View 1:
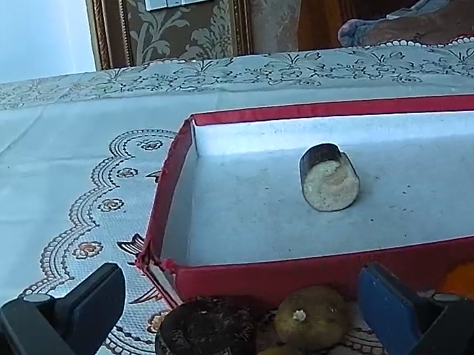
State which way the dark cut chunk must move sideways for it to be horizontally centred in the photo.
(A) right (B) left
(B) left
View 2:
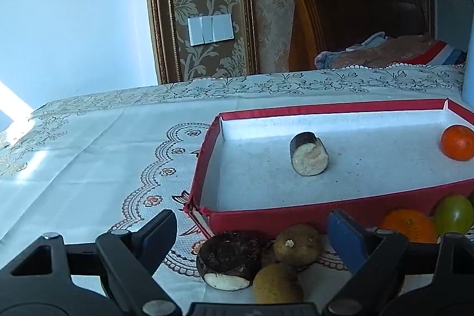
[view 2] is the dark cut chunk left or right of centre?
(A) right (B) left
(A) right
